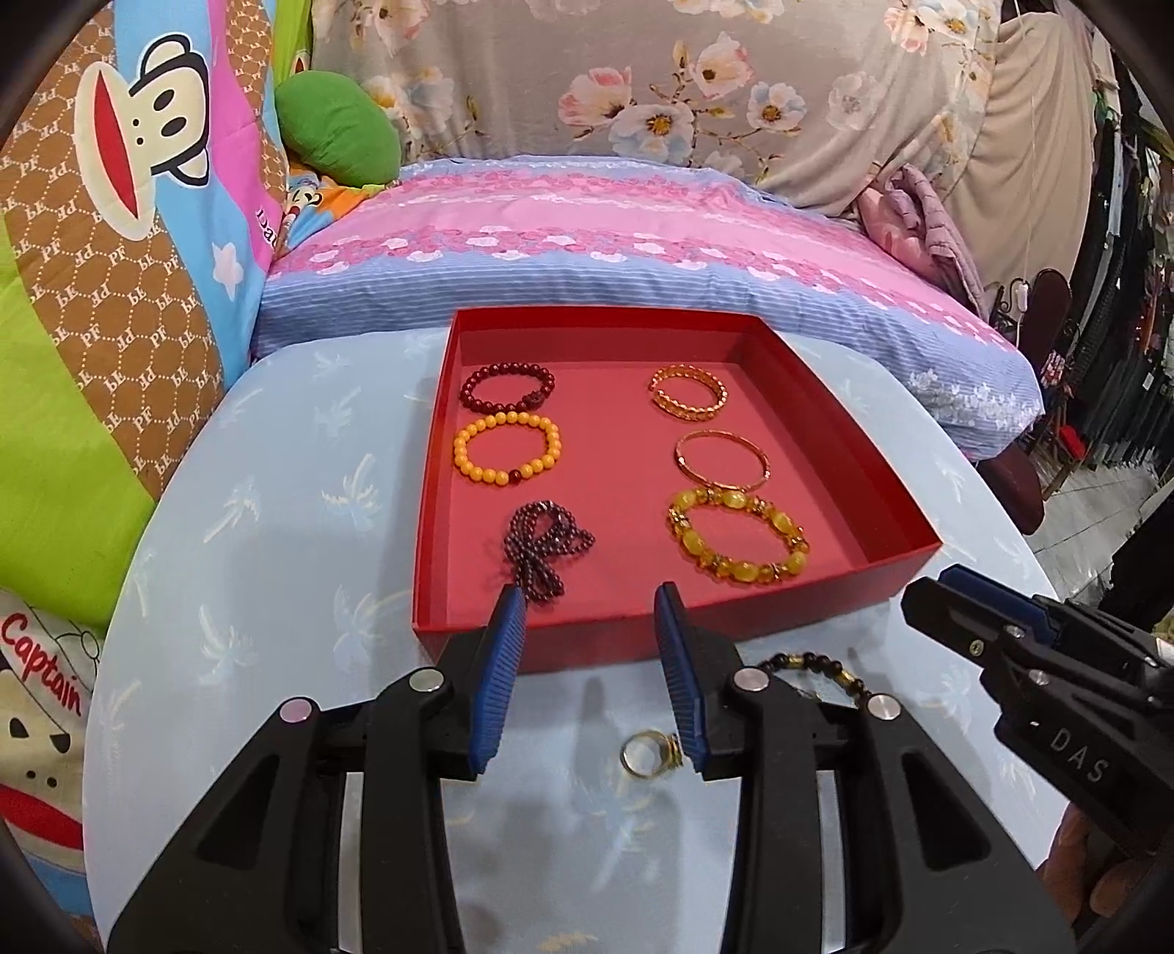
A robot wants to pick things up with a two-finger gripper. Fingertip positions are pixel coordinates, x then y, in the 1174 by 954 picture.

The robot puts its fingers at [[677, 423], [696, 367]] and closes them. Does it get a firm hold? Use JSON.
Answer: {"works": false, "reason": "blocked"}

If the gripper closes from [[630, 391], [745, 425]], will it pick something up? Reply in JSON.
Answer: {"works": true}

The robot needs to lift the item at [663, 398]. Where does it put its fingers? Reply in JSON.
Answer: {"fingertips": [[637, 380], [737, 408]]}

